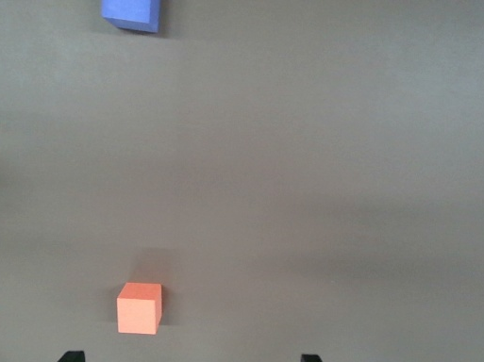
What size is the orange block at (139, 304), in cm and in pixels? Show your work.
True span ≈ 8.6 cm
Edges: (139, 282), (139, 334)
Span in pixels = 334 − 282 = 52 px
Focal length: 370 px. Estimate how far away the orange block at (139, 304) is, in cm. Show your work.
Depth = focal length × true span / span in pixels = 370 × 8.6 / 52 = 61.2 cm
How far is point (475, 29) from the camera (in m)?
0.504
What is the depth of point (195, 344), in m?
0.667
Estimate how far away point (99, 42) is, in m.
0.513
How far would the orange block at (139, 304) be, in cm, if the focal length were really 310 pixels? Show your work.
Depth = focal length × true span / span in pixels = 310 × 8.6 / 52 = 51.3 cm
